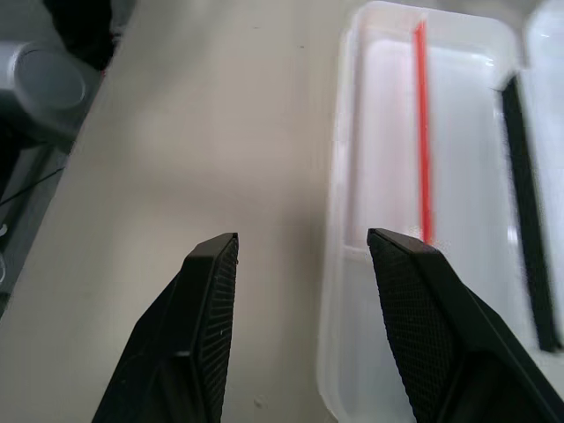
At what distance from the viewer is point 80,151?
0.153 metres

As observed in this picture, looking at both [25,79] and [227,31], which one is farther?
[25,79]

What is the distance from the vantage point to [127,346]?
0.205 feet

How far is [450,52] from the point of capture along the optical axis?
17.5cm

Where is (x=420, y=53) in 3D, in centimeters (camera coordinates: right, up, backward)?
(7.2, 8.0, -17.4)

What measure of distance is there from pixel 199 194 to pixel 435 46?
0.140 meters

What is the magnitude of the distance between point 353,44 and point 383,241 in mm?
123

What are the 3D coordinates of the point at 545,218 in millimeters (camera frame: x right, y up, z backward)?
(101, -3, -129)

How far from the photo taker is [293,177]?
14.7cm

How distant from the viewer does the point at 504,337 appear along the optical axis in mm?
62

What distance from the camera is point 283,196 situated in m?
0.144

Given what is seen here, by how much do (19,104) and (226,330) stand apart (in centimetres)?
34.5

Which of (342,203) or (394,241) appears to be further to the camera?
(342,203)

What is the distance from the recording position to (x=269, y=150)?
0.502ft

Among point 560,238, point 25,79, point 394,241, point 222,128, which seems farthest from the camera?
point 25,79

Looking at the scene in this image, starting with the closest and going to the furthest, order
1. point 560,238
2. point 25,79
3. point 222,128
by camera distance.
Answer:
point 560,238 < point 222,128 < point 25,79

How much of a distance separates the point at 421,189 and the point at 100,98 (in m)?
0.152

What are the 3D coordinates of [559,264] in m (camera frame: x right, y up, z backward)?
(0.099, -0.019, -0.120)

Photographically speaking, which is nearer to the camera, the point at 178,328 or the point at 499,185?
the point at 178,328

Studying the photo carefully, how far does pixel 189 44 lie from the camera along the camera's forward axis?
0.573 ft

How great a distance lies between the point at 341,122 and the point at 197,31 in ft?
0.295

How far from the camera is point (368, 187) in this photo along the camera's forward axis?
14.7 centimetres

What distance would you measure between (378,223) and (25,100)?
0.341 metres
